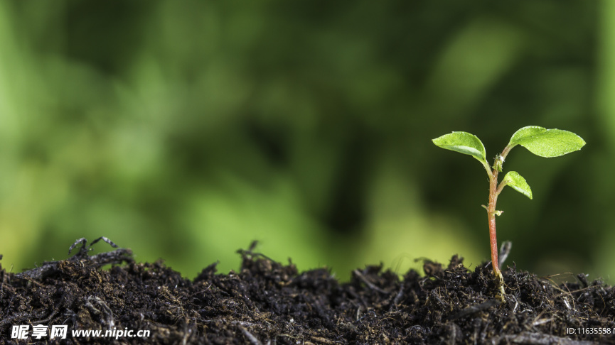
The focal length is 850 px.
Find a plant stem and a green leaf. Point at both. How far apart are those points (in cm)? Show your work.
Plant stem: at (493, 228), depth ≈ 25.4 cm
Green leaf: at (547, 140), depth ≈ 24.8 cm
Gap across the image ≈ 3.0 cm
Depth gap = 25.4 - 24.8 = 0.6 cm
Straight-line distance = √(gap across the image² + depth gap²) = √(3.0² + 0.6²) = 3.1 cm
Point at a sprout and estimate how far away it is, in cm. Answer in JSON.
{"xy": [512, 178], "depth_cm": 24.8}
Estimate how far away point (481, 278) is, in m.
0.26
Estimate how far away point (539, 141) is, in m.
0.25
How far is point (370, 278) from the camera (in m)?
0.31
